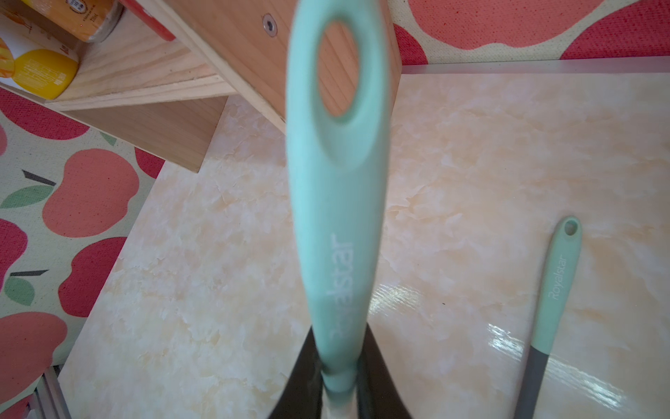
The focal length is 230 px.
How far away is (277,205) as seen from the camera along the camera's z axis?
14.31 inches

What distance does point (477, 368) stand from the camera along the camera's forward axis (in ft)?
0.692

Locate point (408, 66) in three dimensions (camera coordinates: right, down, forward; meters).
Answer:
(0.106, -0.186, 0.347)

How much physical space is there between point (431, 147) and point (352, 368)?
0.267 m

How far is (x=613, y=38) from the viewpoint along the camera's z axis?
0.240m

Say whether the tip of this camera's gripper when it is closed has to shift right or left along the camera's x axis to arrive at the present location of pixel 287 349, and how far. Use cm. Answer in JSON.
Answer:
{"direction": "left", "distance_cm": 6.2}

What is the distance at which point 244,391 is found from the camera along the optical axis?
298mm

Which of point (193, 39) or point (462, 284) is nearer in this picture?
point (193, 39)

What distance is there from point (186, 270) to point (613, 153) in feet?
1.869

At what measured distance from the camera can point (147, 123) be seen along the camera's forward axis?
1.270 ft

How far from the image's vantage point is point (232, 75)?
0.372ft

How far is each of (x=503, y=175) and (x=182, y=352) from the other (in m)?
0.490

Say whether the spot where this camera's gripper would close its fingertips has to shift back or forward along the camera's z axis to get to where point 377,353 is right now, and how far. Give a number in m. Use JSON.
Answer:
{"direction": "back", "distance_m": 0.030}

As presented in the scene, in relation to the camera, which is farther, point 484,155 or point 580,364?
point 484,155

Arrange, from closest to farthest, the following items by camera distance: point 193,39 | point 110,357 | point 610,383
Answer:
1. point 193,39
2. point 610,383
3. point 110,357

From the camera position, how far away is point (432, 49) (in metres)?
0.324

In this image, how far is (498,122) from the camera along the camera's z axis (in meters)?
0.262

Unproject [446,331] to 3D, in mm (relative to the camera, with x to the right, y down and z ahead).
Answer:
(107, 118, 228)

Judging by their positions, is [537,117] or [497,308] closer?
[497,308]

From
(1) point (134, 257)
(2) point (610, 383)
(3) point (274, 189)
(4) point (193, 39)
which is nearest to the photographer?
(4) point (193, 39)

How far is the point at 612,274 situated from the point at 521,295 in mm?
67

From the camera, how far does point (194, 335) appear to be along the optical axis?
1.174 ft

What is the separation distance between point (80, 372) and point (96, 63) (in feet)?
1.773

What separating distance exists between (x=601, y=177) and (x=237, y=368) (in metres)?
0.448

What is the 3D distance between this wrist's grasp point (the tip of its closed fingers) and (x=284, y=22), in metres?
0.151

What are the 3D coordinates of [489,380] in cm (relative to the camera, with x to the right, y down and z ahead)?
(13.4, 14.6, 20.5)

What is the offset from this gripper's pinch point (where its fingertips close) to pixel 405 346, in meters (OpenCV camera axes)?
(0.070, 0.087, 0.144)
